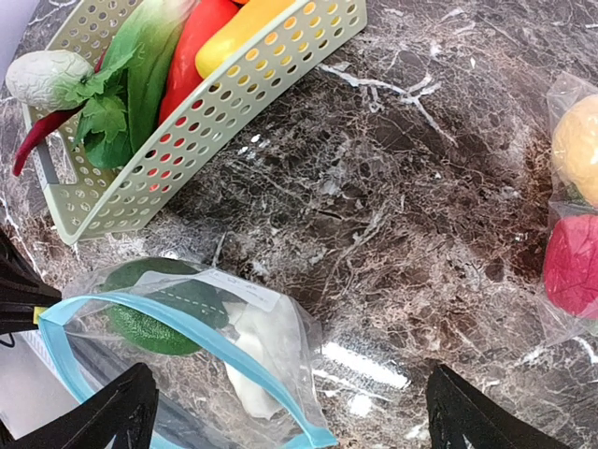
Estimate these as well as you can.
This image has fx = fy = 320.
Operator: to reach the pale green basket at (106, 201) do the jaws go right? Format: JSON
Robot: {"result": false}
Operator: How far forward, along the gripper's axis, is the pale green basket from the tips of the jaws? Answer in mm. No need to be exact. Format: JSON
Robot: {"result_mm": 112}
